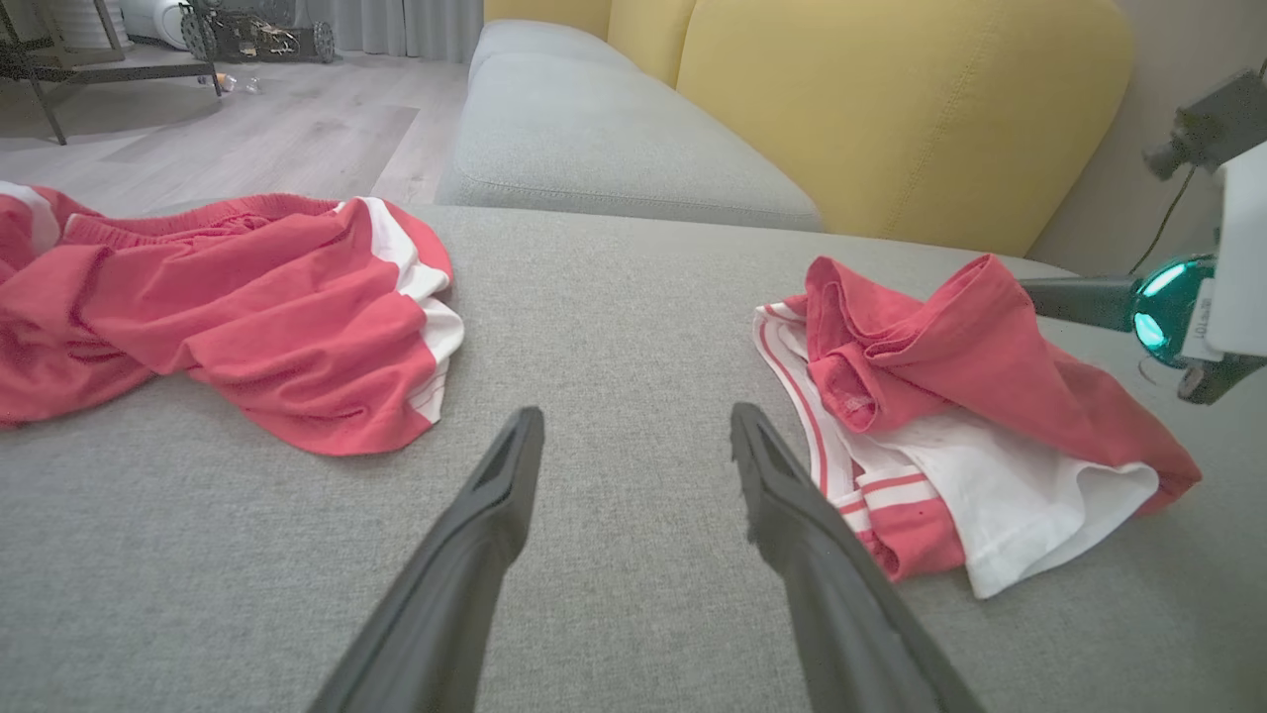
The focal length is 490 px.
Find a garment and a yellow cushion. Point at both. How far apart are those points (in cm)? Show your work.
Garment: pixel (978, 471), depth ≈ 22.6 cm
Yellow cushion: pixel (925, 107), depth ≈ 61.8 cm
Gap across the image ≈ 45.6 cm
Depth gap = 61.8 - 22.6 = 39.2 cm
Total distance = √(gap across the image² + depth gap²) = √(45.6² + 39.2²) = 60.1 cm
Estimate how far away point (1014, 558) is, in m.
0.206
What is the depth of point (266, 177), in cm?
130.1
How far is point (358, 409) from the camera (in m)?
0.205
